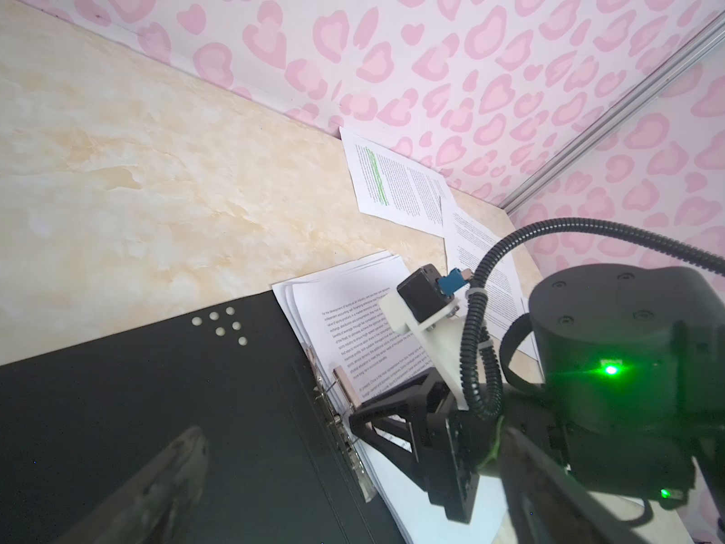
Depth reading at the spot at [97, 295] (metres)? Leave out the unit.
0.227
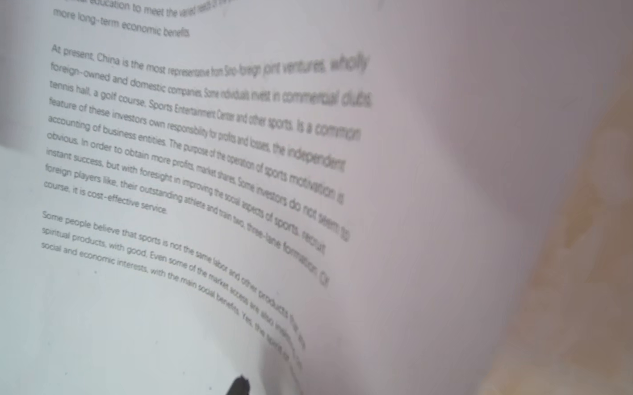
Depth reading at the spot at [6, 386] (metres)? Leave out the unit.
0.123
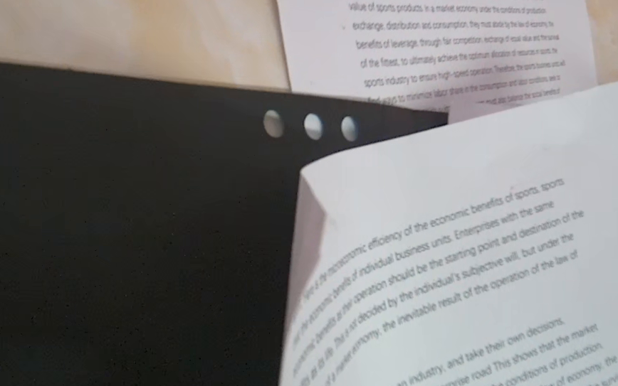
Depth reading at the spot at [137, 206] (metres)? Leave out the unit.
0.117
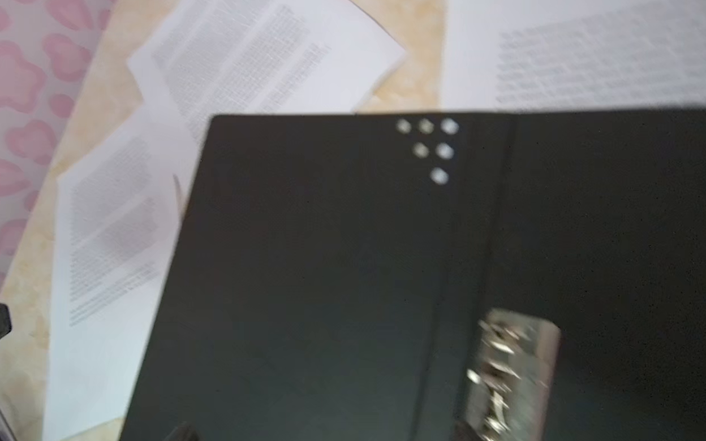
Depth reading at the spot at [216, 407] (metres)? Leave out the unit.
0.262
